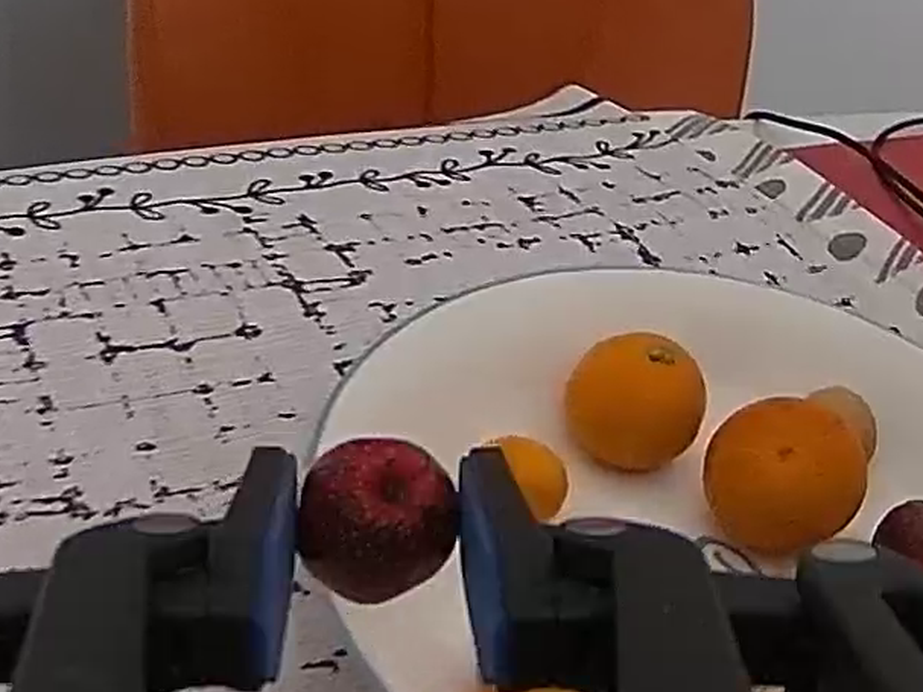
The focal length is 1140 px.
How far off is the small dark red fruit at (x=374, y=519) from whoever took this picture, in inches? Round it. 5 inches
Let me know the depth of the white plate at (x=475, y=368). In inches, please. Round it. 12 inches
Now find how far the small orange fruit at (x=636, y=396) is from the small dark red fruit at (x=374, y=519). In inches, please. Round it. 7 inches
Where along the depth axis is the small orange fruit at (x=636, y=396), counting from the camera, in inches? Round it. 11 inches
